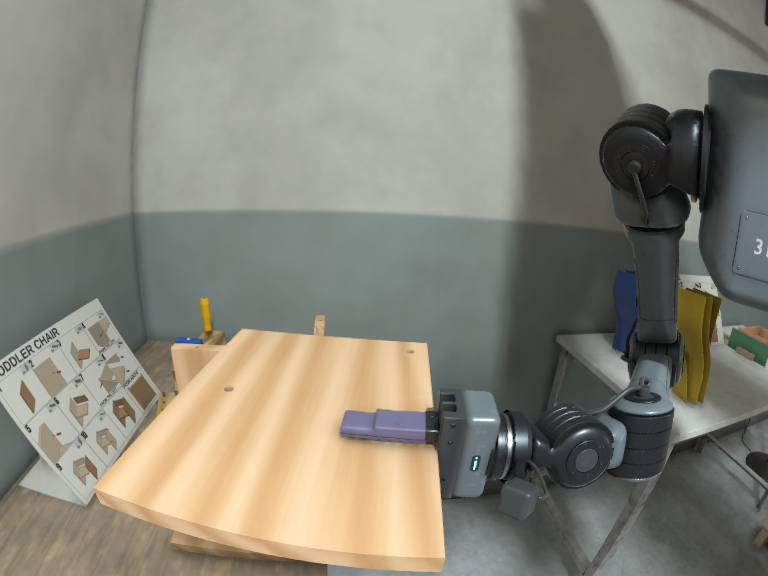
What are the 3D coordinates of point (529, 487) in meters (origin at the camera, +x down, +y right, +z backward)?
(0.144, 0.105, -0.246)

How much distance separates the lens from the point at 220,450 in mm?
293

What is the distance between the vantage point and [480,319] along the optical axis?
51.57 inches

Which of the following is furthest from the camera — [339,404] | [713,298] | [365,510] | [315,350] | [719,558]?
[719,558]

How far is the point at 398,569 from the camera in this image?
213mm

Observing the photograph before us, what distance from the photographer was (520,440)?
30.4 centimetres

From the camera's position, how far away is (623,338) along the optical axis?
1183 mm

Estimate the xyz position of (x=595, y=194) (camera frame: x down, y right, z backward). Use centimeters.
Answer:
(-33.0, 74.6, -122.5)

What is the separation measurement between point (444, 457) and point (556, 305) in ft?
3.829

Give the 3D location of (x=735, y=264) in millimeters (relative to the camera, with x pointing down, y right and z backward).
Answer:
(-25, 375, -301)

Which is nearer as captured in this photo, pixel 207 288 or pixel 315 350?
pixel 315 350

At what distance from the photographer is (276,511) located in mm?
238

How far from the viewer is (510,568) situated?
1.162m

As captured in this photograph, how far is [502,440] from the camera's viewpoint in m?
0.307

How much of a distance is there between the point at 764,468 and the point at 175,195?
3.191 metres

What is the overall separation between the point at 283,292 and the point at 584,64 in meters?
1.290

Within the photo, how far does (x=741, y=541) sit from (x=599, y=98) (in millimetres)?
2035

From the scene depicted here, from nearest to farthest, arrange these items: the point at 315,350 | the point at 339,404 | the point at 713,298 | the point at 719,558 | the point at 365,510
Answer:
the point at 365,510
the point at 339,404
the point at 315,350
the point at 713,298
the point at 719,558

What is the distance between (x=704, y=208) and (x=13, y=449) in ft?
4.005

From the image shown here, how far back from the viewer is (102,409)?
664 mm

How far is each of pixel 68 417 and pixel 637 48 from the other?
2.019 m

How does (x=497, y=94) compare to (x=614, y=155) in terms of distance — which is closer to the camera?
(x=614, y=155)

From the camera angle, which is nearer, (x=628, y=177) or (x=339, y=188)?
(x=628, y=177)
